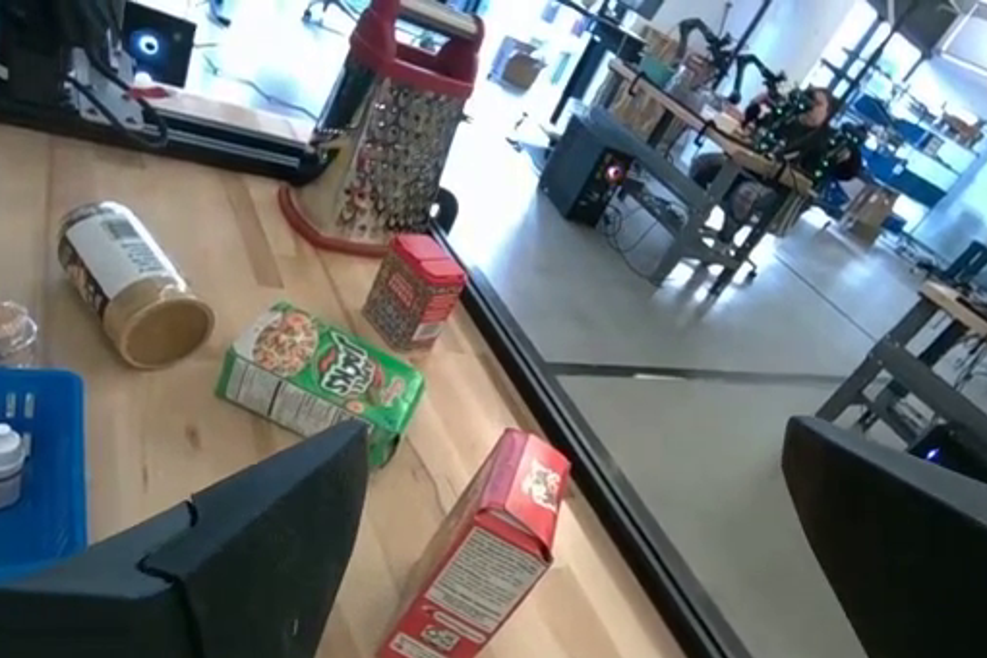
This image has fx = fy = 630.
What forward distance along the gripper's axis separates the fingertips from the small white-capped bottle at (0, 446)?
It's 15.4 cm.

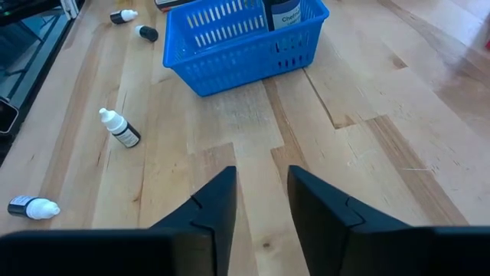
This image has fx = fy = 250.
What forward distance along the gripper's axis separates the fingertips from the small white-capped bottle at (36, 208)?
It's 8.4 cm.

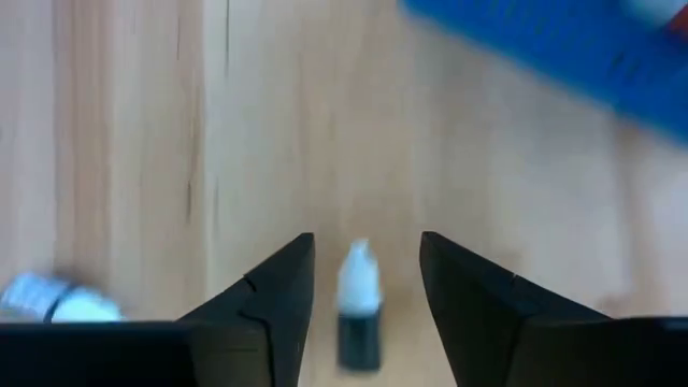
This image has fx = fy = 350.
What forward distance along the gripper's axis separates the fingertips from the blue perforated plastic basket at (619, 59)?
It's 6.5 cm.

